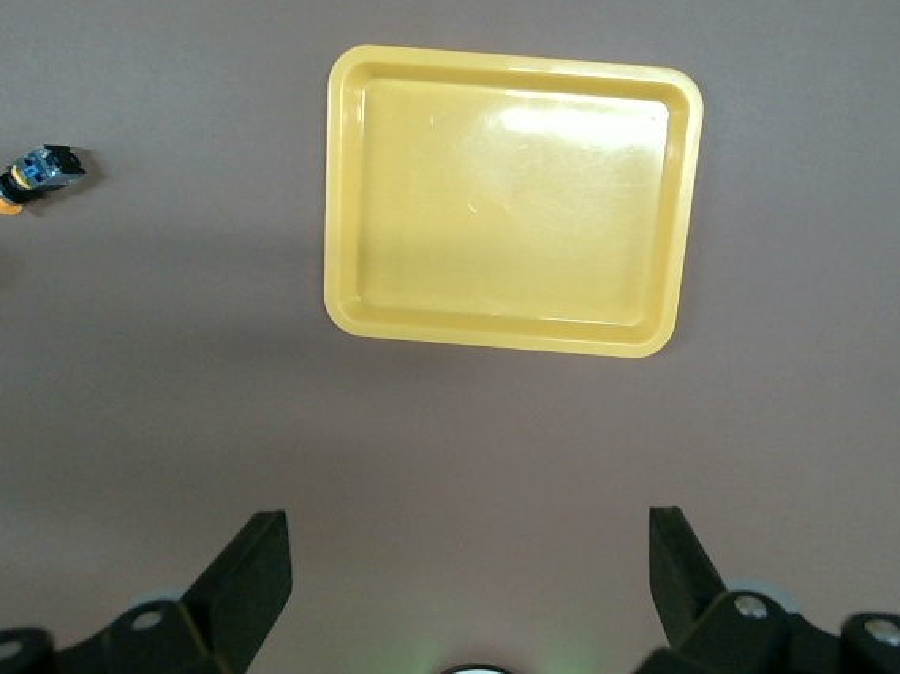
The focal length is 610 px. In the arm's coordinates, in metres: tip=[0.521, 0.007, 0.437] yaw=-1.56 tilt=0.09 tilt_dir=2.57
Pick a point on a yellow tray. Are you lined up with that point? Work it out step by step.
Yellow tray: at (511, 192)
Spot straight below the gripper: (516, 272)
Offset right in the picture ~ -0.004 m
Offset up in the picture ~ 0.077 m
Picture right, in the arm's axes = (cos(yaw), sin(yaw)) = (cos(-1.56), sin(-1.56)) = (0.011, -1.000)
Picture up, in the arm's axes = (-sin(yaw), cos(yaw)) = (1.000, 0.011)
Move = offset right * picture right + offset up * picture up = -0.004 * (0.011, -1.000) + 0.077 * (1.000, 0.011) = (0.077, 0.005) m
Goal = tip + move = (0.521, 0.007) + (0.077, 0.005) = (0.598, 0.012) m
Distance to move = sqrt(0.077**2 + 0.005**2) = 0.077 m
Lined up (within 0.02 m)? 0.077 >= 0.02, so no
